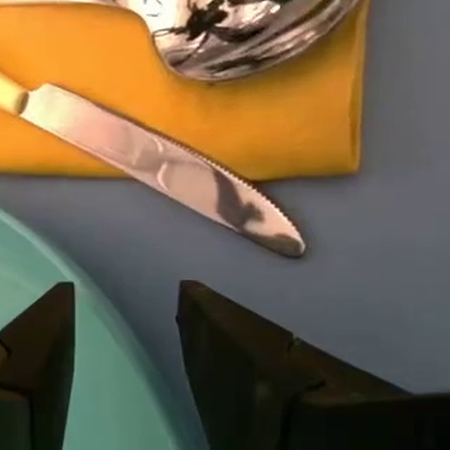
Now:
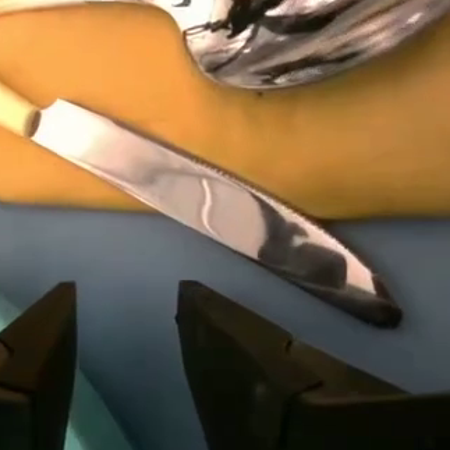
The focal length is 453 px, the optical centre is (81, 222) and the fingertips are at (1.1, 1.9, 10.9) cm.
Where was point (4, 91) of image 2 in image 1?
out of view
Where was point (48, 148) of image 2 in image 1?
[36, 124]
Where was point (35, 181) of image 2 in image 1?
[24, 153]
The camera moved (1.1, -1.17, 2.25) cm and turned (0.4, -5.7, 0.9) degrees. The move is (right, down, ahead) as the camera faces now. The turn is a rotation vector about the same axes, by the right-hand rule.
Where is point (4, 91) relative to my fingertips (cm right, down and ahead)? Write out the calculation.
Same point in image 1: out of view, so can't triangulate
Depth ~ 14.2 cm
Right of the camera = (x - centre x) * depth / focal length = (4 - 81) * 14.2 / 453 = -2.4 cm
Down from the camera = (y - centre y) * depth / focal length = (91 - 222) * 14.2 / 453 = -4.1 cm
From the fingertips = (right, down, depth) - fingertips = (-2.4, -4.1, 14.2) - (1.1, 1.9, 10.9) = (-3.5, -6.0, 3.3) cm
Between the fingers? no
